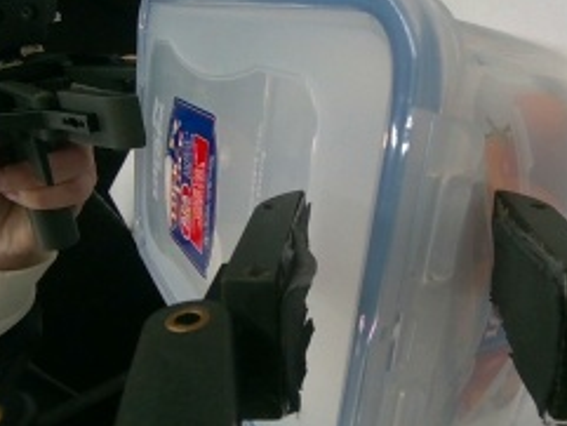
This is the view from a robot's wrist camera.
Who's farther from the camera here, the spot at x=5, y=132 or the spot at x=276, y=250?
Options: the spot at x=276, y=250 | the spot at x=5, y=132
the spot at x=5, y=132
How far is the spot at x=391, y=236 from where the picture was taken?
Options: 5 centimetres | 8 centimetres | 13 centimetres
8 centimetres
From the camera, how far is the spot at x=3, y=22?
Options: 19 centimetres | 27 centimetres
27 centimetres
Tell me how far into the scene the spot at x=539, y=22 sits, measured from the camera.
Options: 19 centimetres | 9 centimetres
19 centimetres
